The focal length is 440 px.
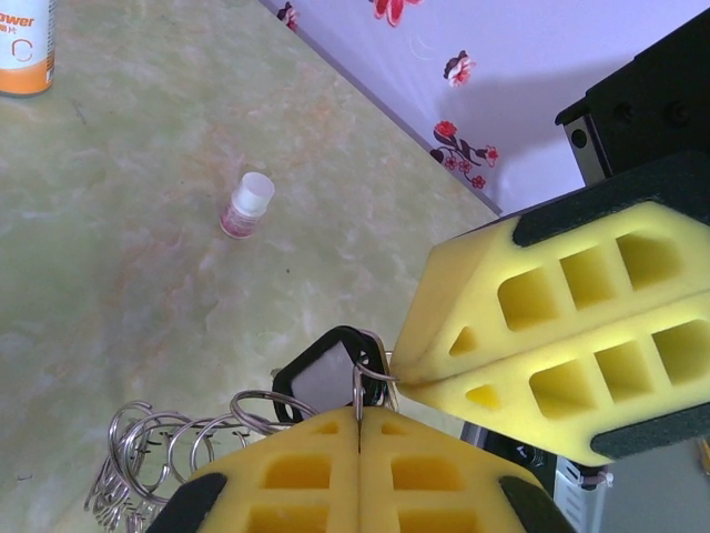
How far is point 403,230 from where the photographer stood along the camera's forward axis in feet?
1.577

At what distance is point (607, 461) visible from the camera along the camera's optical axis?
0.083 m

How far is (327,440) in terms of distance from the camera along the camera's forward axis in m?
0.075

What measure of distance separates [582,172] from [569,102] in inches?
19.95

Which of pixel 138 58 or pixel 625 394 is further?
pixel 138 58

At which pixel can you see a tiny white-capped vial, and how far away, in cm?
(246, 205), 32.5 cm

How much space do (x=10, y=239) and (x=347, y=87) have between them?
459mm

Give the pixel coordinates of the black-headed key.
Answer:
(325, 373)

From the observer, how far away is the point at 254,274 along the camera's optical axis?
34.1 centimetres

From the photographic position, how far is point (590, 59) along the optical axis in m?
0.529

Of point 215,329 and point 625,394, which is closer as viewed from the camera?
point 625,394

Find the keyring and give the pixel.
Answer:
(166, 444)

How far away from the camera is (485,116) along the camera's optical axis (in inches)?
24.20

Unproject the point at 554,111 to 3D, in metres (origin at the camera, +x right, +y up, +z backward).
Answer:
(0.265, 0.205, -0.576)

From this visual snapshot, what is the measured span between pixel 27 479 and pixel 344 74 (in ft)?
1.982

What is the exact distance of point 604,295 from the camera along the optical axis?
8.2cm

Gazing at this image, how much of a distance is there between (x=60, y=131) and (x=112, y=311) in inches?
6.02

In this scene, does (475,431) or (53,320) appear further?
(475,431)

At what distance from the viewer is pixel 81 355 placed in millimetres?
245

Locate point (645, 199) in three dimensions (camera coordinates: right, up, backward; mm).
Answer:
(54, 12, -80)

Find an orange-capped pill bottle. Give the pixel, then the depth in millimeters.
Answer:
(22, 44), 286 millimeters
